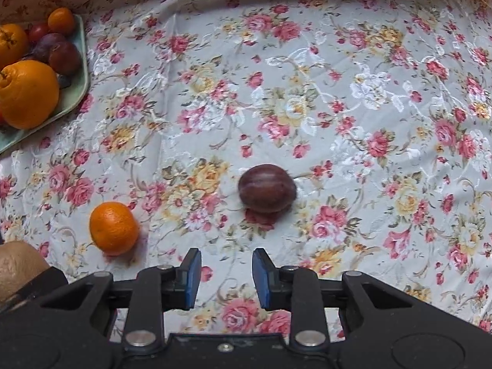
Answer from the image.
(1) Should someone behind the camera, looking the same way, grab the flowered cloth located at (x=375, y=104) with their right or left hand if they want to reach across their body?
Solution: left
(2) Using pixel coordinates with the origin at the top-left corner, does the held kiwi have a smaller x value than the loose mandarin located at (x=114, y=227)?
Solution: yes
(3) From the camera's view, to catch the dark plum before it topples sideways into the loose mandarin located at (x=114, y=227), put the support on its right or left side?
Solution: left
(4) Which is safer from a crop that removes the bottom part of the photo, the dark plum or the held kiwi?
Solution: the dark plum
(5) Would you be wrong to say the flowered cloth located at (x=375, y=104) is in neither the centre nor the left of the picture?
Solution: no
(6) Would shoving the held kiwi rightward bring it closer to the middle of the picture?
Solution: yes
